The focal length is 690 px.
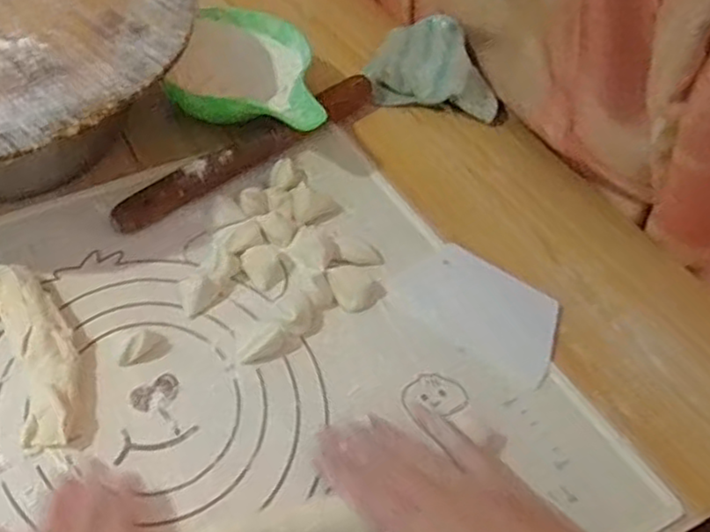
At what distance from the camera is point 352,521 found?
16.05 inches

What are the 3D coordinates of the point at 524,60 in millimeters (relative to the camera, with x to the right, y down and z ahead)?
(149, -190, 665)

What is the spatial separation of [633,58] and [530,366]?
22.9cm

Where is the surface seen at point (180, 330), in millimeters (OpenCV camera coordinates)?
(-125, 46, 486)

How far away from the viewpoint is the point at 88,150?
0.55 metres

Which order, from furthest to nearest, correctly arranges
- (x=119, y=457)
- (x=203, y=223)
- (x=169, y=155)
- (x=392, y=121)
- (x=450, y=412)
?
1. (x=392, y=121)
2. (x=169, y=155)
3. (x=203, y=223)
4. (x=450, y=412)
5. (x=119, y=457)

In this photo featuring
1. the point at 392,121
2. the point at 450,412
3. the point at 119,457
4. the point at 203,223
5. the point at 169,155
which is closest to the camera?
the point at 119,457

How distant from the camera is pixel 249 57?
645 mm

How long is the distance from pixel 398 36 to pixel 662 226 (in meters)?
0.29

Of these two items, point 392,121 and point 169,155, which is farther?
point 392,121

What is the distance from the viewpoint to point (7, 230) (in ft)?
1.67

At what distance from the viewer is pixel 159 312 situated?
49.2cm

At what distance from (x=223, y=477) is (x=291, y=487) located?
0.04 meters

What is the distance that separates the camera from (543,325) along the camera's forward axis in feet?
1.79

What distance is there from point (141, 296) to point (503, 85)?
41.6 centimetres

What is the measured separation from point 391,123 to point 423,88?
57mm

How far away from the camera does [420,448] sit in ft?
1.43

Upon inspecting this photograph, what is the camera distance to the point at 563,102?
614 millimetres

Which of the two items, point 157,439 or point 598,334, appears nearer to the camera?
point 157,439

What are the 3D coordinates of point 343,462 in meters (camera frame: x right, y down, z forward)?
(-0.010, 0.115, 0.430)

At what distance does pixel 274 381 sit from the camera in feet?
1.56

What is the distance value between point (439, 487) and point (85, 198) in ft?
1.09

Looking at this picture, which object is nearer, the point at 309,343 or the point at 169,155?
the point at 309,343
